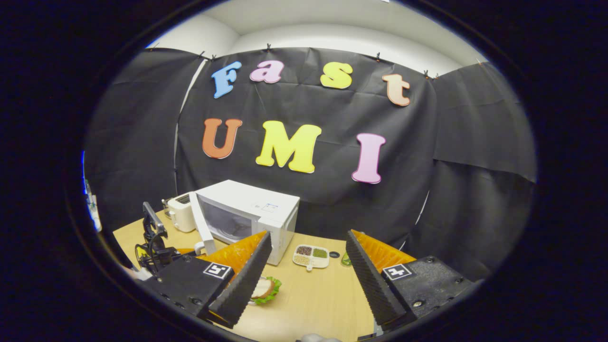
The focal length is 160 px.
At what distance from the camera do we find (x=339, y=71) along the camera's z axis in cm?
73.3

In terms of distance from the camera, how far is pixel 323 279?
0.454 metres

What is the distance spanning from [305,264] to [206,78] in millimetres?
1573

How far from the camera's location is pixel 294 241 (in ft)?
2.383

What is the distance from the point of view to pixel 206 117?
34.06 inches

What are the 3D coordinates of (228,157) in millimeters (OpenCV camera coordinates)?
(-515, -126, 907)

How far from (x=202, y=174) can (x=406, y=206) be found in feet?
4.718

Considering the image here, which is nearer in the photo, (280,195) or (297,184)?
(280,195)

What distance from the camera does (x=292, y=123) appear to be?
0.849 metres

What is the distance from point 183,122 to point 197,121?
0.680ft

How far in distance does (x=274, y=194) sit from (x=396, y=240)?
0.878 meters

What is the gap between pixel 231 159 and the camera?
90.6 centimetres

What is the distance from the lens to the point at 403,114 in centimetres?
70.2

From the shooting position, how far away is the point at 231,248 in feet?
0.324

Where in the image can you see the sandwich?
(265,288)

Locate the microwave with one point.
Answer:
(270, 206)

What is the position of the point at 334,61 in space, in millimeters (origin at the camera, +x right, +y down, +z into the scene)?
(190, -853, 723)

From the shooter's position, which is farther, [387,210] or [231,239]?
[387,210]

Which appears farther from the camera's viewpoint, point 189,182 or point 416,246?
point 189,182
